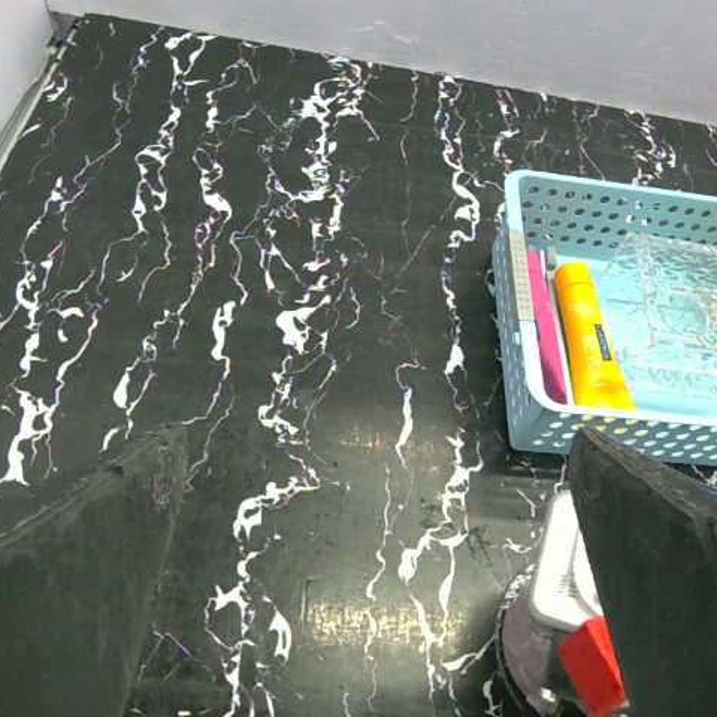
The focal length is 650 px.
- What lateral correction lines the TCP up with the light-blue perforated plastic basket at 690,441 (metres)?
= right 0.208
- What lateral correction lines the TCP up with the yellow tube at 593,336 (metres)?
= right 0.161
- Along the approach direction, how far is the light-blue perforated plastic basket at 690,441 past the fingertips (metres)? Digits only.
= 0.156
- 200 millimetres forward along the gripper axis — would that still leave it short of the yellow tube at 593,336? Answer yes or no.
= Yes.
